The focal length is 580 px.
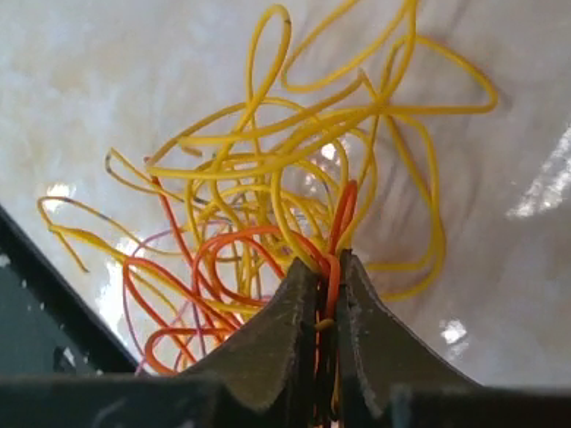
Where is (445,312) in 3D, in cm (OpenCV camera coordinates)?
(4.6, 2.8, 16.2)

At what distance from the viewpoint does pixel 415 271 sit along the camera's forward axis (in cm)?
16.6

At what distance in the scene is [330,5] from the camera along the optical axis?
17.4 cm

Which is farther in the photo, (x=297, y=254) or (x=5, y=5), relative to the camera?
(x=5, y=5)

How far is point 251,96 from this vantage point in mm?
196

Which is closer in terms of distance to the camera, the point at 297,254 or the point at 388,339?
the point at 388,339

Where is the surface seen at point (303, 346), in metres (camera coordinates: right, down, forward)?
(0.003, 0.021, 0.091)

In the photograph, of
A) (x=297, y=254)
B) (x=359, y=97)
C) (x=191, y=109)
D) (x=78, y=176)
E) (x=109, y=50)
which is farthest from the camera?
(x=78, y=176)

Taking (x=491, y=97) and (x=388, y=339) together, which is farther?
(x=491, y=97)

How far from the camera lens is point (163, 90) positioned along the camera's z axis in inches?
8.74

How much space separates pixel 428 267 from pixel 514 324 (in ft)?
0.093

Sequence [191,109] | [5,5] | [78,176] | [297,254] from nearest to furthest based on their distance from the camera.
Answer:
[297,254] → [191,109] → [78,176] → [5,5]

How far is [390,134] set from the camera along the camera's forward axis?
16.6cm

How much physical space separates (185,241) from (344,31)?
10.0 cm

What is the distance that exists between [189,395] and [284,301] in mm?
76

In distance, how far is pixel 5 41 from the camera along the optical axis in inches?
11.18

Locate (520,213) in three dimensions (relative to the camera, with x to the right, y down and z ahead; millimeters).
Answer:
(62, 0, 146)

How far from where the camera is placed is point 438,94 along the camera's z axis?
15.6 cm

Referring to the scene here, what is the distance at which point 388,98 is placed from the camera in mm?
165

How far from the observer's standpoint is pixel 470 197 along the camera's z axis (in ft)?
0.505

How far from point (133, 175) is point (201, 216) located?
4.4cm

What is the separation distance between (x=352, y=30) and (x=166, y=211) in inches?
4.03
